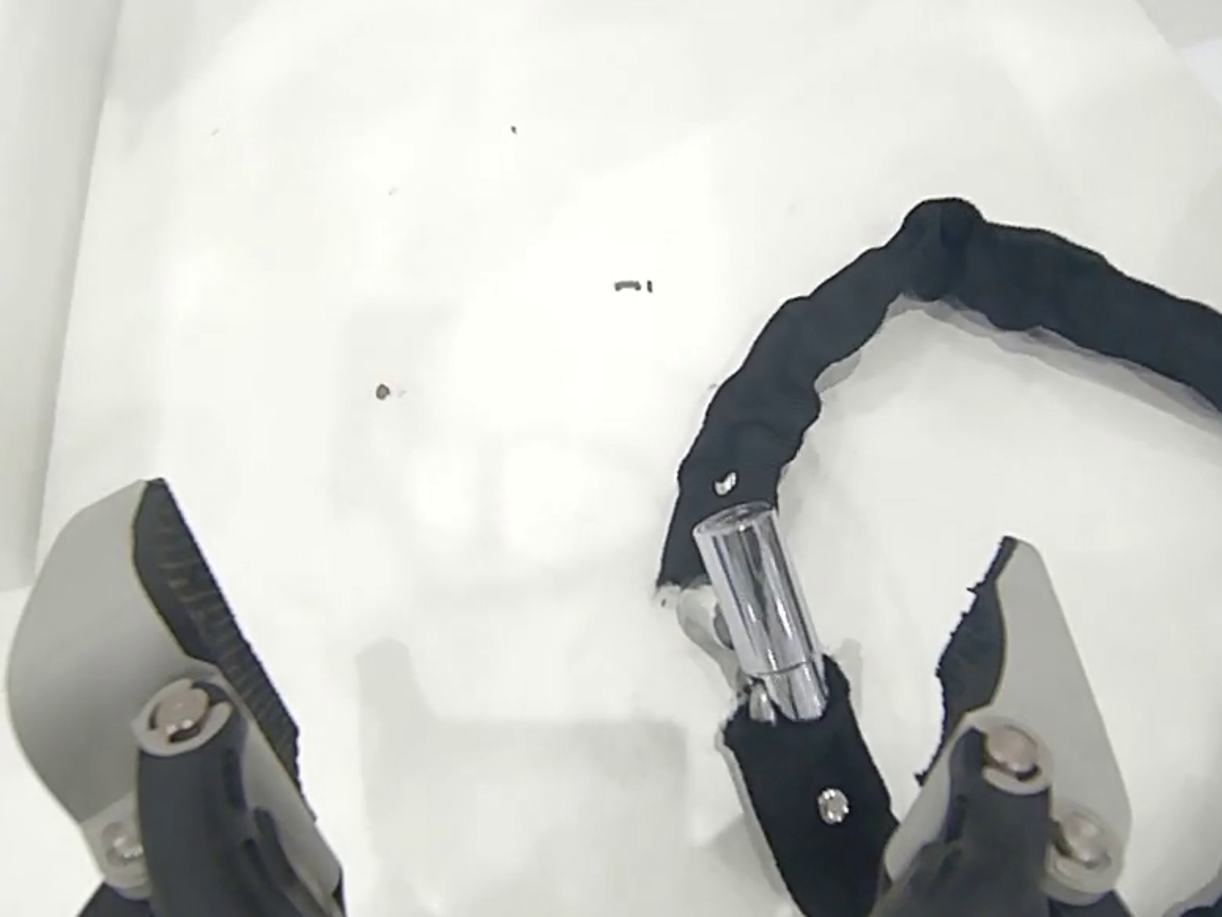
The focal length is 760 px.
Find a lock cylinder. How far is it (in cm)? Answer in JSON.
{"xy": [756, 612], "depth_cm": 16.8}
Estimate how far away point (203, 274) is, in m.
0.250
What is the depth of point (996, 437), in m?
0.209
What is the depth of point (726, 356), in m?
0.225
